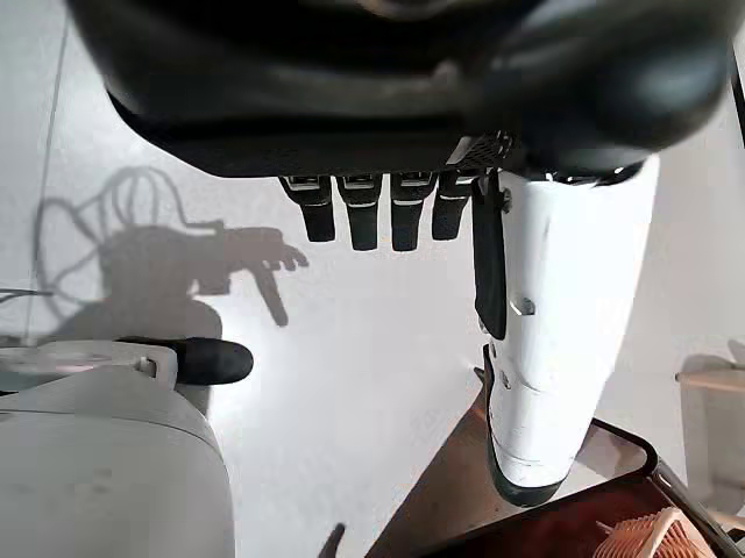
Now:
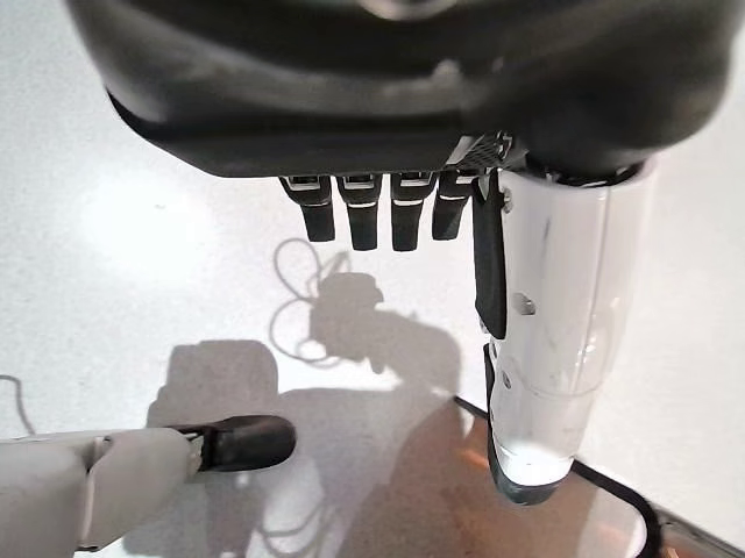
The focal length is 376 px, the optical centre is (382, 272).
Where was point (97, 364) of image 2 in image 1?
out of view
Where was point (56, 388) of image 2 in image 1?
out of view
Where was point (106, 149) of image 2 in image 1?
out of view
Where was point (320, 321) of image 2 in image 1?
[113, 287]
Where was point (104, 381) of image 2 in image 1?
out of view
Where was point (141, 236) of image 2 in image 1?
out of view
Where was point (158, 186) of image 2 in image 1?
out of view
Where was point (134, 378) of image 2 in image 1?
out of view
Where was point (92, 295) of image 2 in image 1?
out of view
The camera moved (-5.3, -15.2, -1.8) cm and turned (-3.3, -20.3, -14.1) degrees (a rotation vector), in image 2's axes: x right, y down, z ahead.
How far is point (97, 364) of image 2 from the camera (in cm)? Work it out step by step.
Match in image 1: out of view, so can't triangulate
Estimated depth ≈ 52.1 cm
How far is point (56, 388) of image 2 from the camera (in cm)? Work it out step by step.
Match in image 1: out of view, so can't triangulate
Estimated depth ≈ 50.3 cm
